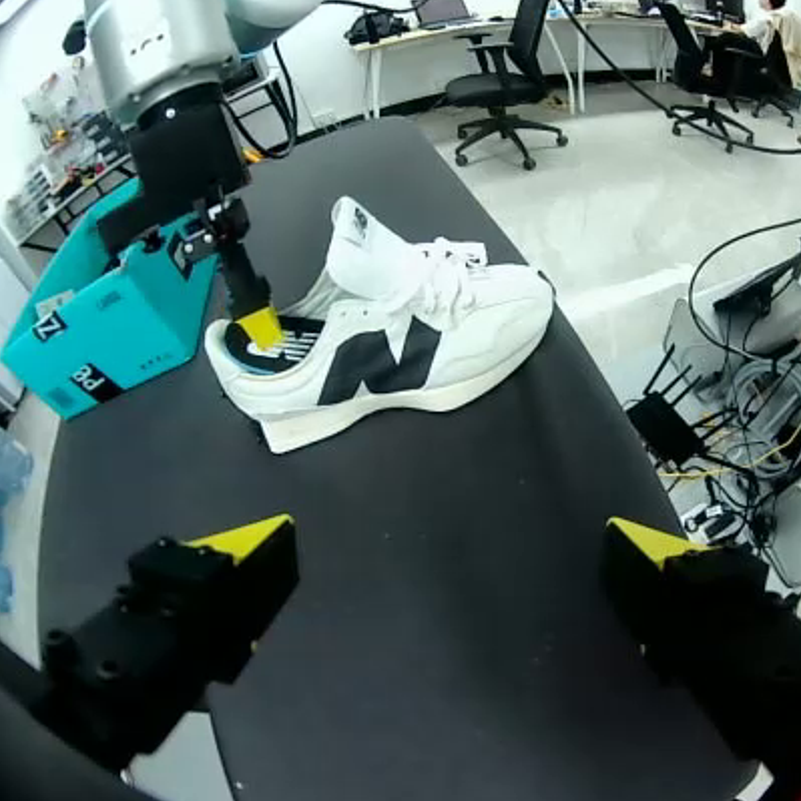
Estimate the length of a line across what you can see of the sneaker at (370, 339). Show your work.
True span ≈ 23.9 cm
Edge pixels: (268, 439), (470, 243)
Span in pixels = √((470 − 268)² + (439 − 243)²) = 281 px
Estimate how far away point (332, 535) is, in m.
0.304
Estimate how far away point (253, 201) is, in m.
0.689
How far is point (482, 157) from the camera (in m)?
2.190
